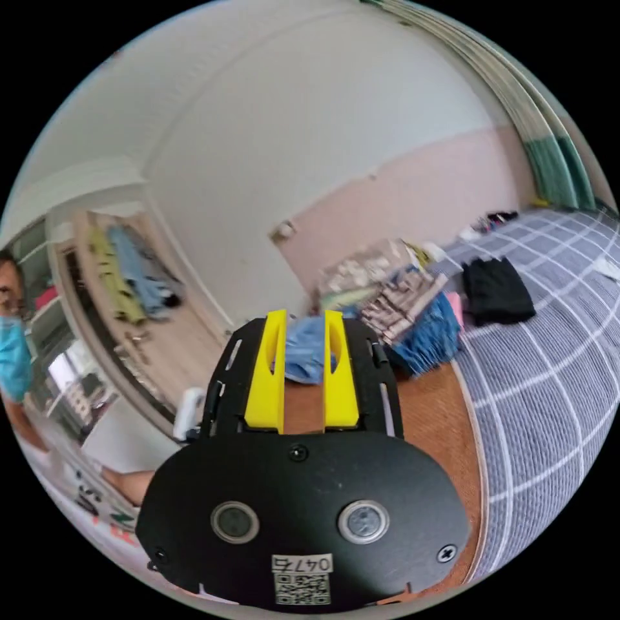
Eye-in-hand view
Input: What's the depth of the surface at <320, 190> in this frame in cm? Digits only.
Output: 108
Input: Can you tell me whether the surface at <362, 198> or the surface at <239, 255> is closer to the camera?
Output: surface at <362, 198>
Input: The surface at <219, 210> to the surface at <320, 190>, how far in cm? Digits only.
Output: 88
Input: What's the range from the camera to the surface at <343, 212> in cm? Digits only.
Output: 111
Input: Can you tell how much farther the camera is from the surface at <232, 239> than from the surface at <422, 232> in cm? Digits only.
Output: 35
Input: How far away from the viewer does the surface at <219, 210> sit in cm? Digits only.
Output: 129
